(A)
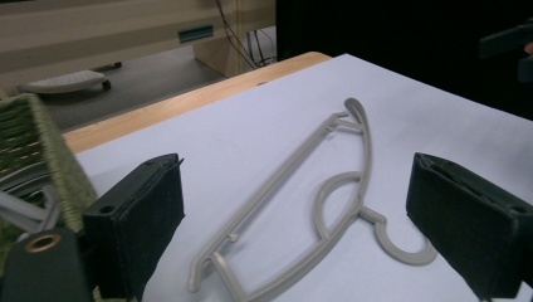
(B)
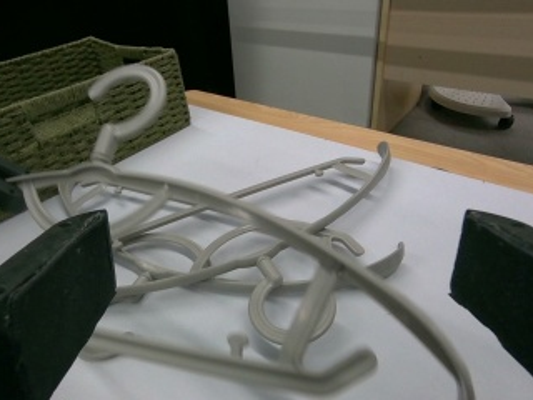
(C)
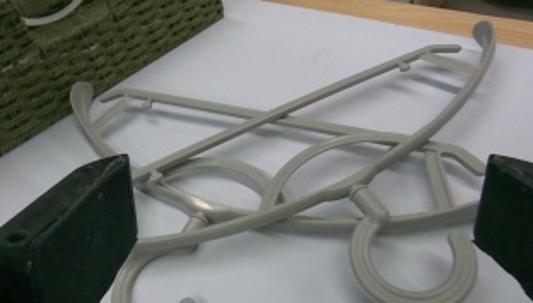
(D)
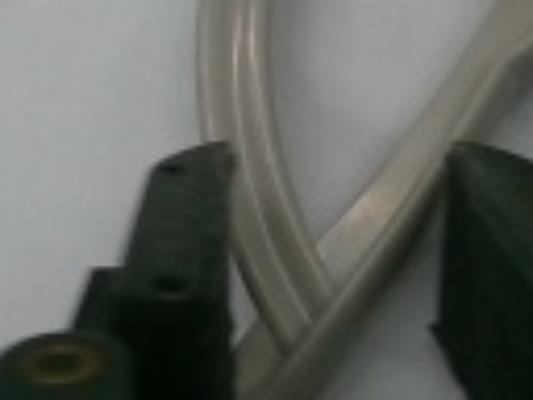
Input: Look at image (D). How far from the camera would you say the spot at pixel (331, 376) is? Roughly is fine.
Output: Approximately 0.11m.
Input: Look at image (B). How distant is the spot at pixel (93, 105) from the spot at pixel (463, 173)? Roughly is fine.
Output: ~0.47m
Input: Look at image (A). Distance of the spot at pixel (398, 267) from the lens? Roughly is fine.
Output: 0.26m from the camera.
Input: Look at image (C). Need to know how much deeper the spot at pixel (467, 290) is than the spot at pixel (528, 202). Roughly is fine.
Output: Estimated 0.11m.
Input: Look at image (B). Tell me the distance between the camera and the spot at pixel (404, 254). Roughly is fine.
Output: Maybe 0.32m.
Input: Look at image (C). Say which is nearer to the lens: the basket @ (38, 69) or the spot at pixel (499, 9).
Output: The nearer one is the basket @ (38, 69).
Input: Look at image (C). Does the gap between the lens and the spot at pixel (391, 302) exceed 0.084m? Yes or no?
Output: Yes.
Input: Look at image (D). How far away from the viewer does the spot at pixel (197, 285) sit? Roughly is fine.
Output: Approximately 0.07m.
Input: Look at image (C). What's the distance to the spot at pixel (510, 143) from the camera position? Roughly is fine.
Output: 0.27m.
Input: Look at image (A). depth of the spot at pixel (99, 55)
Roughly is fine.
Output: The spot at pixel (99, 55) sits about 1.25m away.
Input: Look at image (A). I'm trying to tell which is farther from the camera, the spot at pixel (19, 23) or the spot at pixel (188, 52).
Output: Looks like the spot at pixel (188, 52).
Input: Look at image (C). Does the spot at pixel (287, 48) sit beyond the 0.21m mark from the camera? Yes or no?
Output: Yes.
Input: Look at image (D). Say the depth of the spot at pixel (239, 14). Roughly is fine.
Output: 0.10m or so.
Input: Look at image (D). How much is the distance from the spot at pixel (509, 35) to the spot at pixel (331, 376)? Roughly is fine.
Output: Just about 0.05m.
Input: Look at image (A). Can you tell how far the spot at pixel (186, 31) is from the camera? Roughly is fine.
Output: Roughly 1.45m from the viewpoint.
